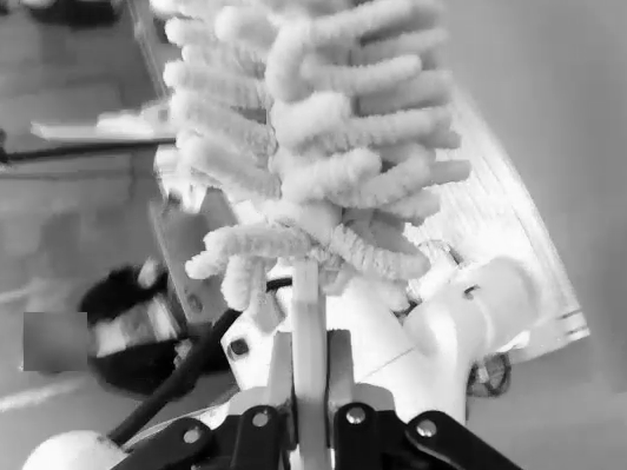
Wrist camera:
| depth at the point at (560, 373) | 1.25 meters |
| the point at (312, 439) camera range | 0.11 meters |
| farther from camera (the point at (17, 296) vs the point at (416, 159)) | the point at (17, 296) |
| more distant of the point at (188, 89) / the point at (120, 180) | the point at (120, 180) |
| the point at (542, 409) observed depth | 1.31 meters |
